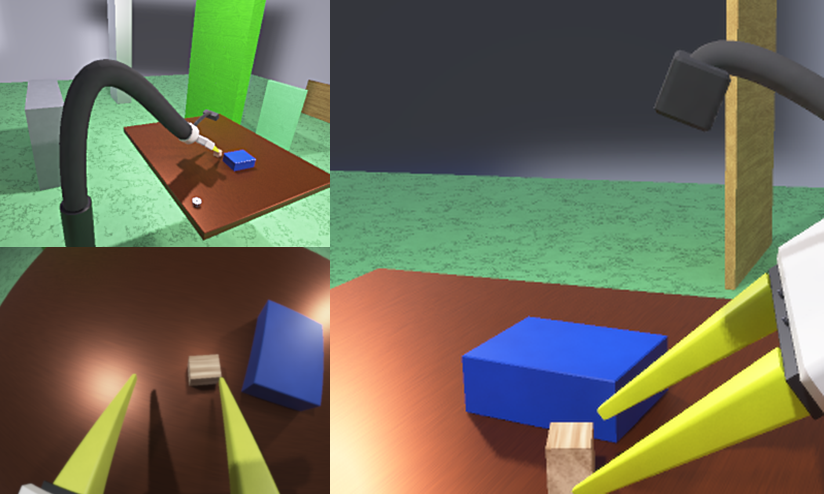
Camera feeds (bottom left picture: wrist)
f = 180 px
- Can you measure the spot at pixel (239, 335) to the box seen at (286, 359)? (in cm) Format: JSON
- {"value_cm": 6.7}
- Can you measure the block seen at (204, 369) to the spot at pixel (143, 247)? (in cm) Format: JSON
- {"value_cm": 24.3}
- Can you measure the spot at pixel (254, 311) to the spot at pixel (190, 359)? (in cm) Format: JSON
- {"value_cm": 11.9}
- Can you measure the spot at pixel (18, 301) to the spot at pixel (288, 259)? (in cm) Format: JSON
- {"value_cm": 51.3}
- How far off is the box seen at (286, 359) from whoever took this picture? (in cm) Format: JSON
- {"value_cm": 14.6}
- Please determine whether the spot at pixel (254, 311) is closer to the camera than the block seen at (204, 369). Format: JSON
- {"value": false}
